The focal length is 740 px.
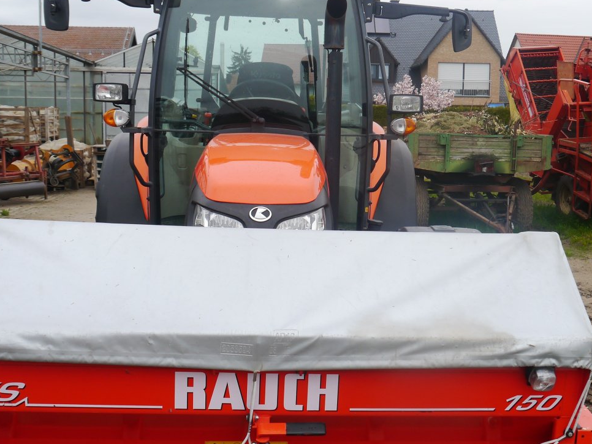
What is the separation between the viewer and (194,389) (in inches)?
91.8

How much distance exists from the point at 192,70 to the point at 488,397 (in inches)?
108

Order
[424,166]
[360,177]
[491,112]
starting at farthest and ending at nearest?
[491,112], [424,166], [360,177]

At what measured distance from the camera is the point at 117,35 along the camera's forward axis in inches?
1693

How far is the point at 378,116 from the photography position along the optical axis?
2021cm

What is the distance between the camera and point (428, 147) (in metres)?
9.67

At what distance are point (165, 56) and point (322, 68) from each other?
2.99 feet

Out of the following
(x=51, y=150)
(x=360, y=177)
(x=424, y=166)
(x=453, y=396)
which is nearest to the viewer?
(x=453, y=396)

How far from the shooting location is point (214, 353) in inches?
89.9

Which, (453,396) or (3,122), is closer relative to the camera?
(453,396)

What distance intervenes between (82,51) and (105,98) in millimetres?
37882

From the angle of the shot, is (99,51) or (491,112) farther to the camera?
(99,51)

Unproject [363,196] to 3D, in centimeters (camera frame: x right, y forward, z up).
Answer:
(40, 430, 15)

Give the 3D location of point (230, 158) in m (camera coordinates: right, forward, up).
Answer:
(-0.33, 3.71, 0.32)

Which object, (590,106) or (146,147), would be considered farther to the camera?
(590,106)

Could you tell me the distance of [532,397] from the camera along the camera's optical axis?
2353 millimetres

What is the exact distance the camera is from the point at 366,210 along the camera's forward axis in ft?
14.2

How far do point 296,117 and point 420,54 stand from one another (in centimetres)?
3763

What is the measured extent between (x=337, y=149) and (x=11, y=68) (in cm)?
1723

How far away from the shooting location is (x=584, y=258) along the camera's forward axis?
896 cm

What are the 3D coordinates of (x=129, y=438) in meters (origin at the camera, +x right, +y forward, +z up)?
(-0.54, 2.46, -0.70)

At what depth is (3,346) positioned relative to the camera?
7.40 ft

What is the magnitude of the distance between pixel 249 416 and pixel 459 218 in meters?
9.06
